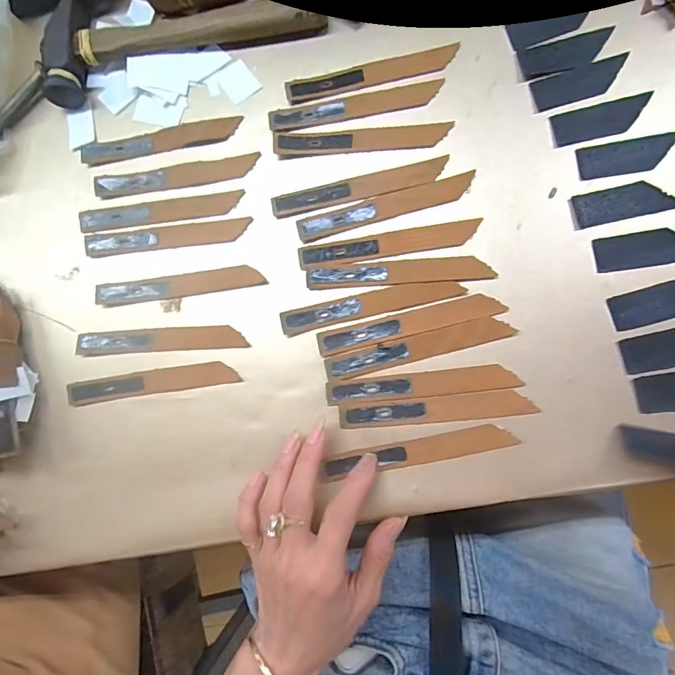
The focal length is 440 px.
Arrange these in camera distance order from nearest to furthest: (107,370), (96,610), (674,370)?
1. (674,370)
2. (107,370)
3. (96,610)

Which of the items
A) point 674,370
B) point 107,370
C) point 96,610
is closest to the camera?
point 674,370

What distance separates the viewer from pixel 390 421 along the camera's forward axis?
294 mm

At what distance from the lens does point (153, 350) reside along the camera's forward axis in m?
0.318

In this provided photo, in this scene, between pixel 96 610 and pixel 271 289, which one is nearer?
pixel 271 289

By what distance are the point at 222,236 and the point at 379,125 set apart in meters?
0.138

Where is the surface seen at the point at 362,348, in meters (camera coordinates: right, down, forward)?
(0.017, 0.007, 0.301)

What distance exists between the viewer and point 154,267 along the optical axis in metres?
0.323

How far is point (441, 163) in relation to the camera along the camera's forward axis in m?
0.307

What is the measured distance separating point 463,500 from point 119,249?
11.72 inches

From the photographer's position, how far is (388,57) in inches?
12.46

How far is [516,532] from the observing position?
0.383 meters

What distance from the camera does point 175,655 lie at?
541 mm

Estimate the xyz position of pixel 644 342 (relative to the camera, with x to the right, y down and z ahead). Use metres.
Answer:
(0.196, 0.003, 0.281)

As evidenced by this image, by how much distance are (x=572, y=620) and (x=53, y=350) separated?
444 mm

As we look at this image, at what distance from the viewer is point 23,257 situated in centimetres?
33.9

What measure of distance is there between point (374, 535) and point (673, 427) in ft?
0.643

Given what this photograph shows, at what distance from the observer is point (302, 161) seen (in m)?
0.319

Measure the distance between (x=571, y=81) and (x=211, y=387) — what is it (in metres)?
0.327

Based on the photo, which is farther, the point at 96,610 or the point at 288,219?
the point at 96,610

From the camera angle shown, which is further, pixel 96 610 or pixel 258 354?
pixel 96 610

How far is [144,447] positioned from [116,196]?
0.186 metres

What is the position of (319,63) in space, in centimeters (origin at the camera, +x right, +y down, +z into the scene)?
(-1.3, -20.0, 32.2)
